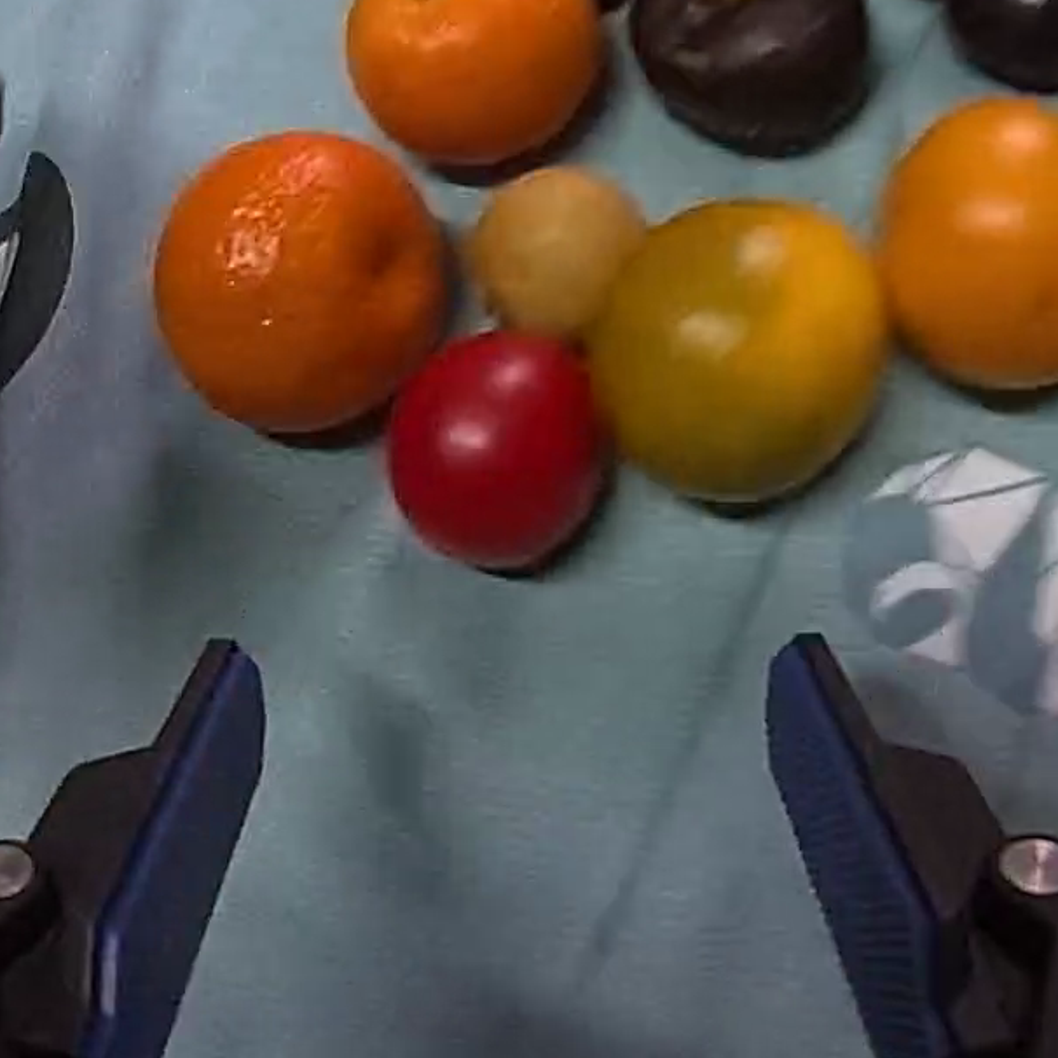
Ignore everything else; how wide is the yellow-green citrus near (737, 350) (centimetres)?
3.7
Estimate depth: the red tomato near (496, 446). [centimetres]
14.1
